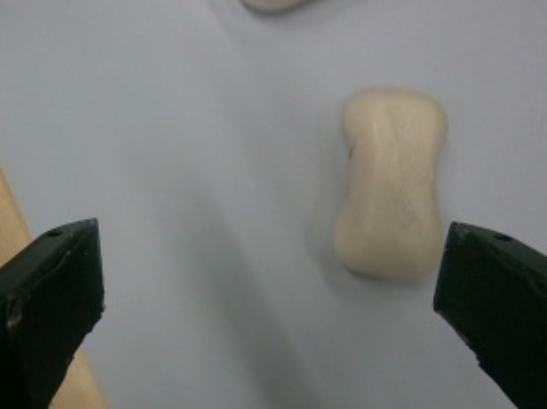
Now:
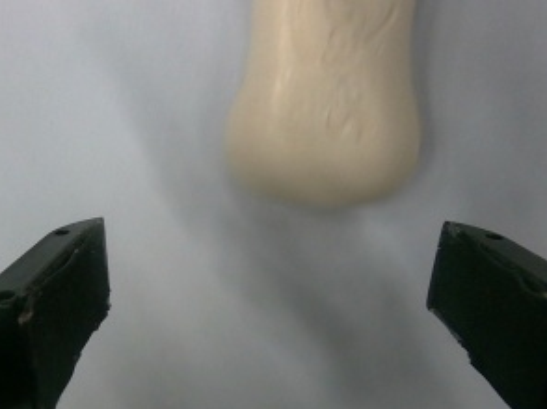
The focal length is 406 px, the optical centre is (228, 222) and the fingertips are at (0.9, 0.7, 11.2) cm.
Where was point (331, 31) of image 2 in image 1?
[402, 178]
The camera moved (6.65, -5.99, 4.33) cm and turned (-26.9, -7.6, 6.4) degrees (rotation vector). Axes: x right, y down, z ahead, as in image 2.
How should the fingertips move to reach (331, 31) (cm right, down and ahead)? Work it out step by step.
Match in image 1: (402, 178)
Lens distortion: small
Without the rotation = (402, 178) rotated by (26.9, 7.6, -6.4) degrees = (496, -87)
Disparity in x = 496 − 331 = 165 px
Pixels from centre = 496 − 228 = 268 px
Depth = (focal length × move right − pixels from centre × move ahead) / disparity = (406 × 6.65 − 268 × 4.33) / 165 = (2699.9 − 1160.44) / 165 = 1539.46 / 165 = 9.3 cm
Right of the camera = (x − centre x) × depth / focal length = (331 − 228) × 9.3 / 406 = 2.4 cm
Down from the camera = (y − centre y) × depth / focal length = (31 − 222) × 9.3 / 406 = -4.4 cm
From the fingertips = (right, down, depth) − fingertips = (2.4, -4.4, 9.3) − (0.9, 0.7, 11.2) = (1.5, -5.1, -1.9) cm
Between the fingers? no
